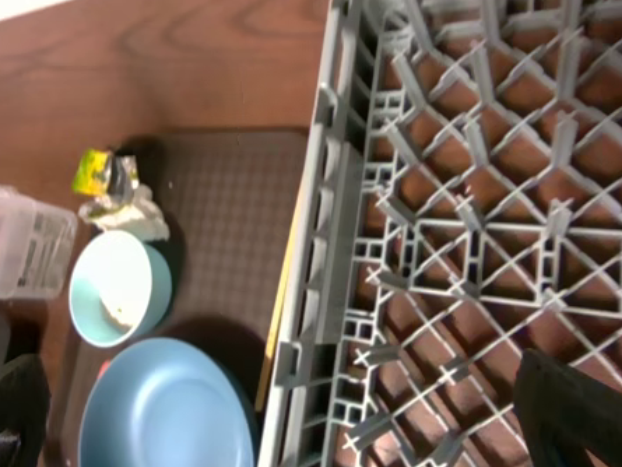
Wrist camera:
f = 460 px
In this image, the depth of the yellow-green wrapper at pixel (101, 172) is roughly 529 mm.
With point (343, 376) set to zero depth, point (194, 130) sits at 142 mm.
Along the camera's viewing axis, point (320, 172) is 338 mm out.
The camera's distance to point (531, 65) comes out to 355 mm.
Between point (217, 178) and point (399, 287), the one that lies farther from the camera is point (217, 178).
In camera coordinates, point (64, 443) has a depth of 505 mm.
The distance of the yellow-green wrapper at pixel (101, 172) from point (64, 443) is about 317 mm.
Straight-line distance, point (194, 130) to point (399, 287): 307 mm.
